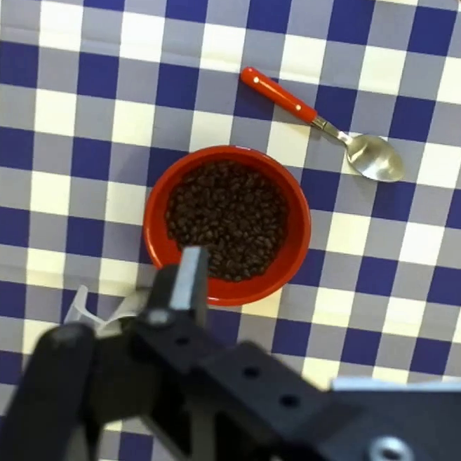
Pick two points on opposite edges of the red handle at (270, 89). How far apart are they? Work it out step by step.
True size ≈ 8.5 cm
Edge pixels: (242, 70), (313, 118)
Size in the image = √((313 − 242)² + (118 − 70)²) = 86 px
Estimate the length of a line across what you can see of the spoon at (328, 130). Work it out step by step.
True size ≈ 19.3 cm
Edge pixels: (240, 77), (402, 175)
Size in the image = √((402 − 240)² + (175 − 77)²) = 189 px
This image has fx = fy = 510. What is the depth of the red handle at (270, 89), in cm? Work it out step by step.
Depth = focal length × true size ÷ size in the image = 510 × 8.5 ÷ 86 = 50.4 cm
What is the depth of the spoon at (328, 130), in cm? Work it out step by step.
Depth = focal length × true size ÷ size in the image = 510 × 19.3 ÷ 189 = 52.1 cm
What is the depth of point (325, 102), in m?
0.53
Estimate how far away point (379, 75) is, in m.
0.52
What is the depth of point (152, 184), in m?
0.55
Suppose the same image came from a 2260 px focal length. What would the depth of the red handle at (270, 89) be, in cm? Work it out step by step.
Depth = focal length × true size ÷ size in the image = 2260 × 8.5 ÷ 86 = 223.4 cm
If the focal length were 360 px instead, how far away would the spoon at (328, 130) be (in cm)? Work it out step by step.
Depth = focal length × true size ÷ size in the image = 360 × 19.3 ÷ 189 = 36.8 cm
